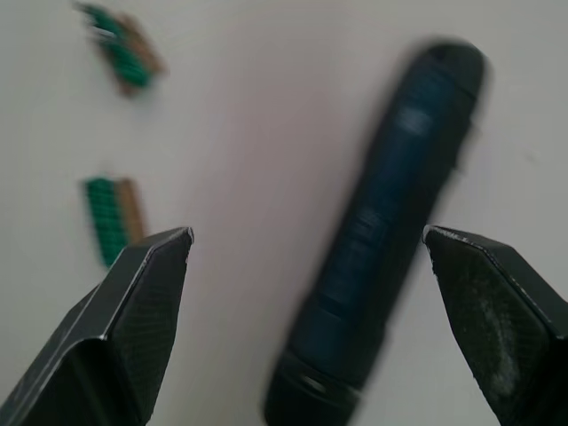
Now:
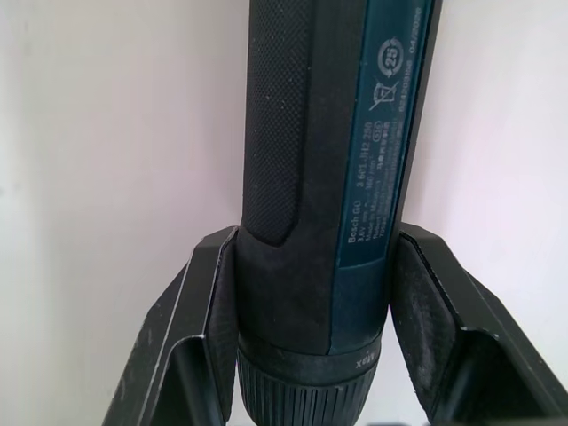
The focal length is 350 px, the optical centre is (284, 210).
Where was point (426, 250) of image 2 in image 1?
on the gripper
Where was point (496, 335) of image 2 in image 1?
on the gripper
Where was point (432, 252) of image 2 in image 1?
on the gripper
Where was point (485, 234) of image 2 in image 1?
hidden
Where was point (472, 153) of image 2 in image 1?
hidden
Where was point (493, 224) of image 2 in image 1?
hidden
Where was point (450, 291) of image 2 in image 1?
on the gripper
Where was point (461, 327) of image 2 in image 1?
on the gripper
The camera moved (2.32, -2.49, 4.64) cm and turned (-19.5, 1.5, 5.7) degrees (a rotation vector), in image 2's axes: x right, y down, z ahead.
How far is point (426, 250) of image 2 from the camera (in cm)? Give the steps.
Same point in image 1: it moves with the camera, so can't triangulate
Depth ~ 7.2 cm
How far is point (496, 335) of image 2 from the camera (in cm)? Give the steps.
Same point in image 1: it moves with the camera, so can't triangulate
Depth ~ 5.7 cm
